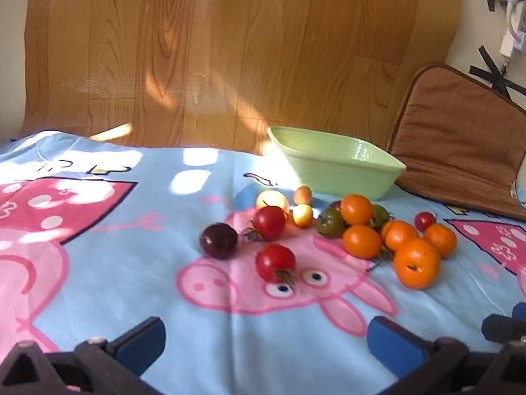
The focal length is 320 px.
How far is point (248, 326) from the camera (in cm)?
19.9
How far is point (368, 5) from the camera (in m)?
0.396
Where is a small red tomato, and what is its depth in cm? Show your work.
Position in the image: (276, 262)
Edge pixels: (255, 260), (295, 266)
Apparent size = √((295 − 255)² + (266 − 260)²) = 40 px
True size ≈ 2.9 cm
Depth = focal length × true size / apparent size = 320 × 2.9 / 40 = 23.2 cm
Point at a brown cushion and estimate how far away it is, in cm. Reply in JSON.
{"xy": [461, 139], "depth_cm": 54.4}
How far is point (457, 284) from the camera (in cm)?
27.1
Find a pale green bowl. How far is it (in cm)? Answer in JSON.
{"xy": [329, 162], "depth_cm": 36.5}
